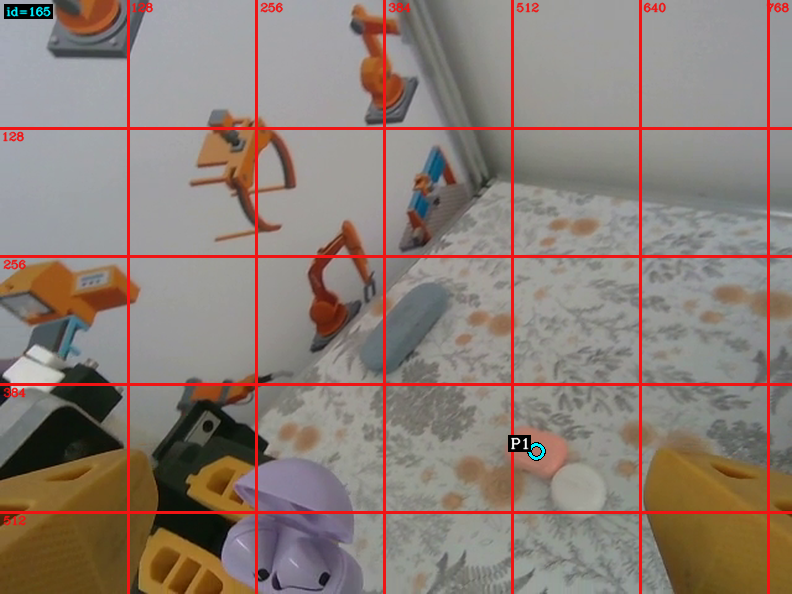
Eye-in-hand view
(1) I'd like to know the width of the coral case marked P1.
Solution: Around 58 mm
